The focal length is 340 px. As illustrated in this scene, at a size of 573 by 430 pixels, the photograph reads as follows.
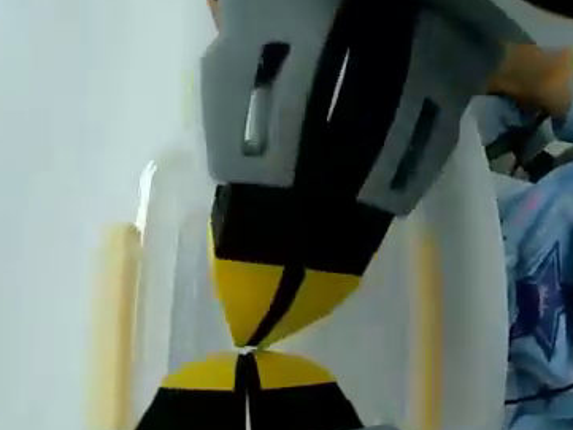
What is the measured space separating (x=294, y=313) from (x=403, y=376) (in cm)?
15.0

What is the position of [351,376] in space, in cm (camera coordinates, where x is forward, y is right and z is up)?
(19.9, 4.5, -10.5)

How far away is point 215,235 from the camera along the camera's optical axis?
0.285 feet

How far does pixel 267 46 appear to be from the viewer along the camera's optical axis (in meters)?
0.064

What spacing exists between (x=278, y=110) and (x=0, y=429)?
0.966 ft

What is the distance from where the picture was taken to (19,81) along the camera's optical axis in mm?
239

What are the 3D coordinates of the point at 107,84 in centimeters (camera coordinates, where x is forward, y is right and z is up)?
(24.6, -15.5, 11.4)

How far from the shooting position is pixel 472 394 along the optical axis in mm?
201

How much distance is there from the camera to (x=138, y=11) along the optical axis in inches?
11.04

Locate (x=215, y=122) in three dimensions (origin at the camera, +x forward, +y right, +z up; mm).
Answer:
(69, -15, 20)

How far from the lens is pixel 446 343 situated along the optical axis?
0.212 m

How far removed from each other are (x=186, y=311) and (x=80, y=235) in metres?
0.095

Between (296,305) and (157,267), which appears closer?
(296,305)

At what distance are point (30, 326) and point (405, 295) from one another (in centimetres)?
26.7

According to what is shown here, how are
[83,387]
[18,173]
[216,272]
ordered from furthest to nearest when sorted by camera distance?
[18,173], [83,387], [216,272]

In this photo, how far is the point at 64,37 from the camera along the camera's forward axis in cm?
26.2

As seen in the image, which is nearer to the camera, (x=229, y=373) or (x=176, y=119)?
(x=229, y=373)

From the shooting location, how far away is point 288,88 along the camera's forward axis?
68 millimetres

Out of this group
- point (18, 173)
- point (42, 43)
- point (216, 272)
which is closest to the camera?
point (216, 272)

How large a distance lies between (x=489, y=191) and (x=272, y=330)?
0.811 feet

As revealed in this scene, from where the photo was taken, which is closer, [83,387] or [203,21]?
[83,387]

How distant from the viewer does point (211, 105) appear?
67mm

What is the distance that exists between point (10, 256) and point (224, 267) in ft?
0.714
